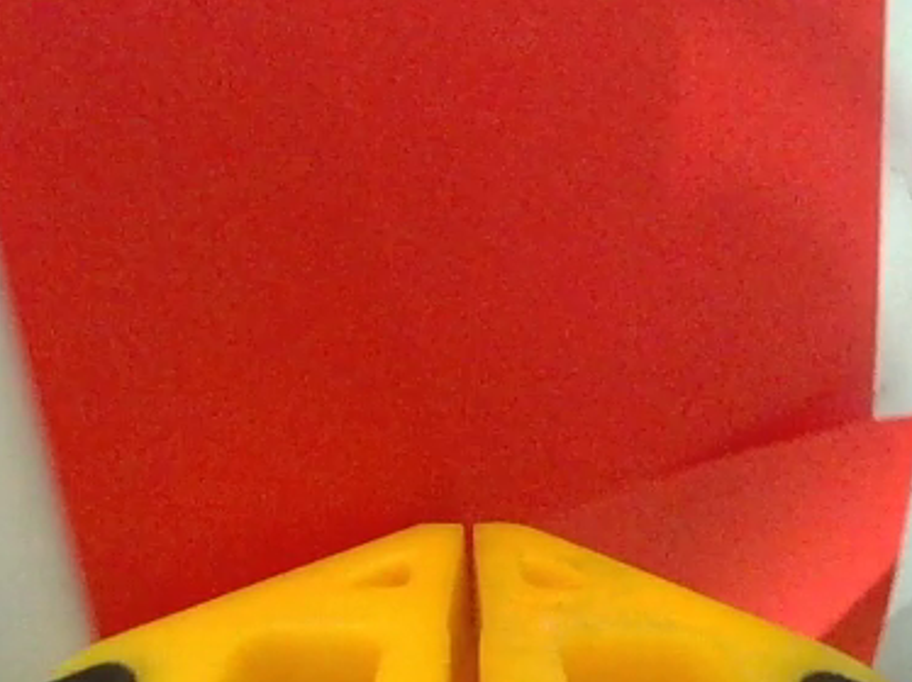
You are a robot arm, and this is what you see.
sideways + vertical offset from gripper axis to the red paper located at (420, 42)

0.2 in left and 2.0 in up

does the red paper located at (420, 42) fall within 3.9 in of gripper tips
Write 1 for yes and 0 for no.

1

